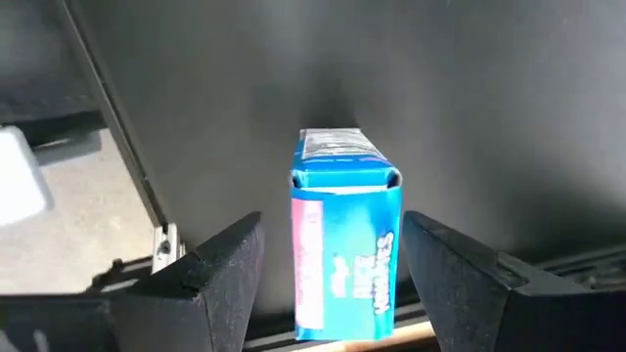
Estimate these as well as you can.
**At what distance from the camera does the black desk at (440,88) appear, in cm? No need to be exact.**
21 centimetres

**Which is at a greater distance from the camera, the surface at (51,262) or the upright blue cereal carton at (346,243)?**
The surface at (51,262)

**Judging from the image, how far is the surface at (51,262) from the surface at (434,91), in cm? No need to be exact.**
99 centimetres

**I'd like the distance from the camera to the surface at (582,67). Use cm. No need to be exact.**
21 centimetres

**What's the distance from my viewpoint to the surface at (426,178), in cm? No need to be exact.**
23 centimetres

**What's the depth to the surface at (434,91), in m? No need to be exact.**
0.21 metres

